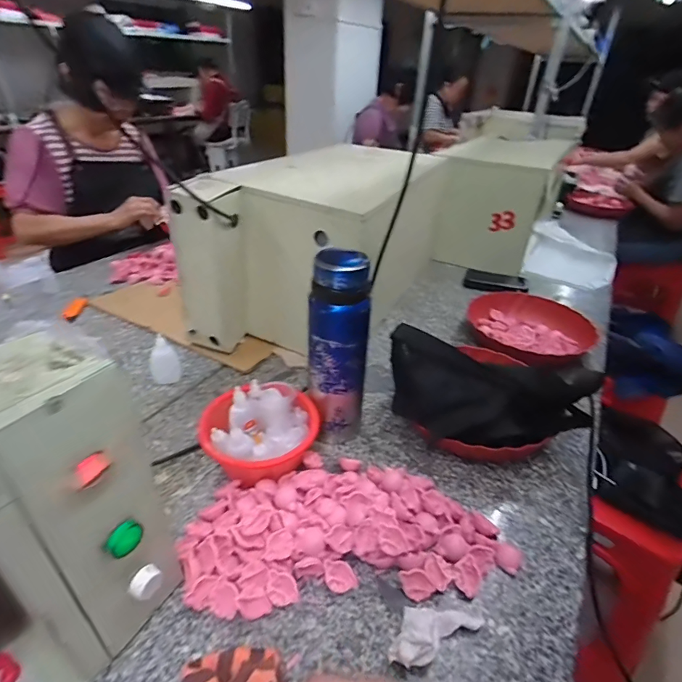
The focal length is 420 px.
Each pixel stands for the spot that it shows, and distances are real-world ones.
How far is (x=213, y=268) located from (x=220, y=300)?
0.06 meters

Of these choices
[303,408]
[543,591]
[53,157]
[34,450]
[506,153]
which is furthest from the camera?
[506,153]

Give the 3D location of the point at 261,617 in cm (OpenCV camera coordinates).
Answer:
(-7.8, 27.3, 41.6)

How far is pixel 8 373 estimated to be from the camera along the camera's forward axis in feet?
0.88

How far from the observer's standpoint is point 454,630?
16.32 inches

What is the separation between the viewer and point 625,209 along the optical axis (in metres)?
1.70

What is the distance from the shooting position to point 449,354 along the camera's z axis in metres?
0.57

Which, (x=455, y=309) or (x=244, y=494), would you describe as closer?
(x=244, y=494)

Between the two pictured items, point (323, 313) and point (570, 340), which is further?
point (570, 340)

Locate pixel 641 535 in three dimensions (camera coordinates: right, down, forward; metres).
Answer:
(0.571, 0.370, 0.801)

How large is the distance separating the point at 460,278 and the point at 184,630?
0.97m

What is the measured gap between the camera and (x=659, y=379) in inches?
46.41

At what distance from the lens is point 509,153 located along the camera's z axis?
135.3cm

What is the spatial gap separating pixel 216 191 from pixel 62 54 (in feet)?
2.99

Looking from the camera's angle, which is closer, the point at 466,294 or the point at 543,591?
the point at 543,591

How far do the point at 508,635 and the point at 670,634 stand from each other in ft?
4.82

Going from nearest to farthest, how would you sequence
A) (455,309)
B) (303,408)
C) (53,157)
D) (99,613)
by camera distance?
(99,613) → (303,408) → (455,309) → (53,157)

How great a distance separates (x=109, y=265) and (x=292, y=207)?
2.195 feet

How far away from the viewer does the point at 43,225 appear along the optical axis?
110.5cm

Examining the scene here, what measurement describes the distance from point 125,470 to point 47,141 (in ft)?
3.91

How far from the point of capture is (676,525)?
0.82 meters

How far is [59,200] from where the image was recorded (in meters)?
1.17

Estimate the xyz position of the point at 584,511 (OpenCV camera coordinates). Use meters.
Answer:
(0.310, 0.217, 0.537)
